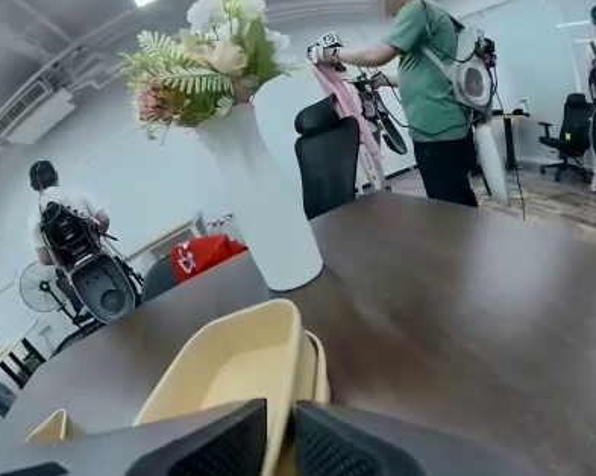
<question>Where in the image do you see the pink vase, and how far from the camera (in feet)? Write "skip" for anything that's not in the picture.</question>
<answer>skip</answer>
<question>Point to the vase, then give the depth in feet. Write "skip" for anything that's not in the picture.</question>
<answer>(260, 217), 0.9 ft</answer>
